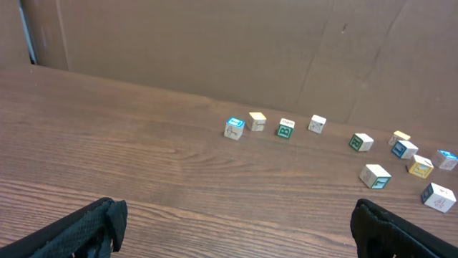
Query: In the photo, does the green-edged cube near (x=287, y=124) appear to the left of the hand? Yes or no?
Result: No.
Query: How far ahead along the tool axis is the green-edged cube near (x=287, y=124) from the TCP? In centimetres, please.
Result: 37.9 centimetres.
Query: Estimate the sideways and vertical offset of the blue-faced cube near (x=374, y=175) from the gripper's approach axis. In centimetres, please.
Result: Right: 24.7 centimetres and down: 17.1 centimetres.
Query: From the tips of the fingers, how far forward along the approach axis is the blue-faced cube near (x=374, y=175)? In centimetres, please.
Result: 24.8 centimetres.
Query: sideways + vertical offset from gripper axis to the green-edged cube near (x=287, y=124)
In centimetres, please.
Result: Right: 12.2 centimetres and down: 13.5 centimetres.
